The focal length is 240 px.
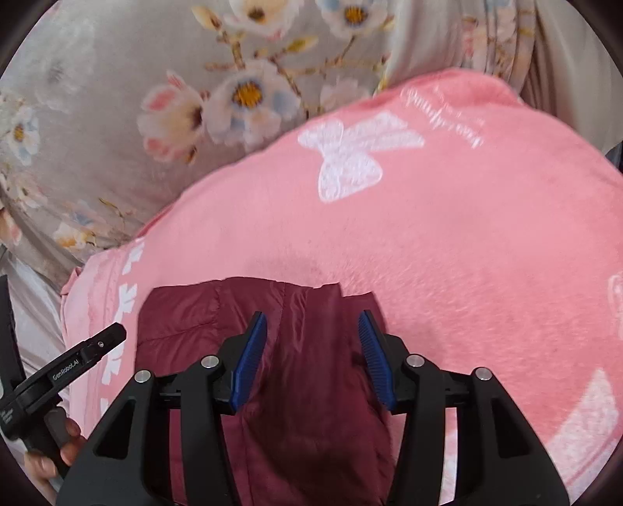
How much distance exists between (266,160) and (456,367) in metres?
0.511

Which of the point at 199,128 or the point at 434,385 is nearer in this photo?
the point at 434,385

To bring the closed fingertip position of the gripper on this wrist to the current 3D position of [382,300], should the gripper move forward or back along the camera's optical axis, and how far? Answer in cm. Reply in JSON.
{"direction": "forward", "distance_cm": 10.0}

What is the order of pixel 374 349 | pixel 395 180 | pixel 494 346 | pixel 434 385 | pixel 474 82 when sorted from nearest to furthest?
pixel 434 385 → pixel 374 349 → pixel 494 346 → pixel 395 180 → pixel 474 82

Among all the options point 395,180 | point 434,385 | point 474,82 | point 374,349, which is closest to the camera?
point 434,385

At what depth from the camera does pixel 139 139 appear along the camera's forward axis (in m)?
0.381

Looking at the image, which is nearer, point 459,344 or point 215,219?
point 459,344

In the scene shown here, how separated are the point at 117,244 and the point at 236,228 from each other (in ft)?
1.844

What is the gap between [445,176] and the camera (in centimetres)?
29.2

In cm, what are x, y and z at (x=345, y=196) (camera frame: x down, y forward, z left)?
(-8.2, 34.4, -5.1)

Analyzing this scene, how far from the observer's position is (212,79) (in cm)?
35.9

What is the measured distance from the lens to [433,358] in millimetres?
174

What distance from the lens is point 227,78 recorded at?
14.59 inches

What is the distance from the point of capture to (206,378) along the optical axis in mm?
66

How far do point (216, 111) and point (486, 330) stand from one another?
580 millimetres

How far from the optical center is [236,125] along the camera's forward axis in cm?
47.4

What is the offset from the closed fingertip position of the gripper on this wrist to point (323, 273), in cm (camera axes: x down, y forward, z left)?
(-1.2, 15.1, -1.4)

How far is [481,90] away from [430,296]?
0.553 meters

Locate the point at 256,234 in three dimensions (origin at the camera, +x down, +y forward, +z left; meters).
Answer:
(-0.029, 0.376, 0.087)

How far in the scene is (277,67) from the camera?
38.8 centimetres

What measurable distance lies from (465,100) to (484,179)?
309mm

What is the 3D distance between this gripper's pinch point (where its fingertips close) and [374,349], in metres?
0.047

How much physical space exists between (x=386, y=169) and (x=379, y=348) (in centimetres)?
31.8

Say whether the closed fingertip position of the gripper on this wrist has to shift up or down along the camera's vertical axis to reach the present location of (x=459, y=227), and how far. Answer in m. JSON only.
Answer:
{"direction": "up", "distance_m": 0.066}

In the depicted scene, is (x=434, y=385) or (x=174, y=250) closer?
(x=434, y=385)

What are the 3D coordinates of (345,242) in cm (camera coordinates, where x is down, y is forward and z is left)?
(-1.2, 29.5, -4.3)

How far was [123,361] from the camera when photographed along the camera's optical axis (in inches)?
13.11
